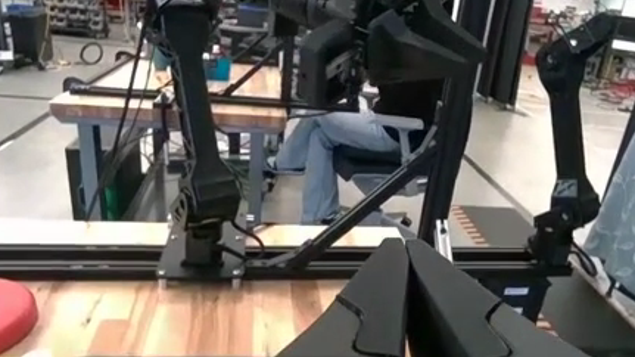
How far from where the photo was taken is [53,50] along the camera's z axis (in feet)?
18.359

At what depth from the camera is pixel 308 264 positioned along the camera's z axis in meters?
0.777

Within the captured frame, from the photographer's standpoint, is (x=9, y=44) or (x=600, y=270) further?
(x=9, y=44)

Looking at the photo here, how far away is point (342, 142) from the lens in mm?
2259

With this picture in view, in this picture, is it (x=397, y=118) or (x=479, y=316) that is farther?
(x=397, y=118)

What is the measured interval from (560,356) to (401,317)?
0.023m

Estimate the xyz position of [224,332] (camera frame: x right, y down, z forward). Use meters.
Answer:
(-0.121, 0.204, 0.640)

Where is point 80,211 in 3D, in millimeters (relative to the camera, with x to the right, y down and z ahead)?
(-1003, 142, 2120)

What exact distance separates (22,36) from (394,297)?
617.0cm

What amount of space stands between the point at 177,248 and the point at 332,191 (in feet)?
5.093

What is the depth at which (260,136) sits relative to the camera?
1759mm

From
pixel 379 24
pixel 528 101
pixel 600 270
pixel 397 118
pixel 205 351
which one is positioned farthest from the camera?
pixel 528 101

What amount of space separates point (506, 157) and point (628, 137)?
5.566ft

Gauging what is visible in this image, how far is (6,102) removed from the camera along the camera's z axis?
4.375 metres

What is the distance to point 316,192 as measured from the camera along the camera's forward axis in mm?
2293

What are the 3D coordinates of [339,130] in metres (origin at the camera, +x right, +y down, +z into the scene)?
(0.107, -0.222, 2.227)

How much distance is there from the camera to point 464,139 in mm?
706

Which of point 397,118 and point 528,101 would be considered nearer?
point 397,118

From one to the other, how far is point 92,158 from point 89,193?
13.7 centimetres

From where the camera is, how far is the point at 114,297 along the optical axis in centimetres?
69.7

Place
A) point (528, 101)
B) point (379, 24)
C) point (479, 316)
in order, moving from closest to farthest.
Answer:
1. point (479, 316)
2. point (379, 24)
3. point (528, 101)

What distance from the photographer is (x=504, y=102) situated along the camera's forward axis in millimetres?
5242

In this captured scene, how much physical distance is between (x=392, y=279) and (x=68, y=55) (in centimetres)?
633.7
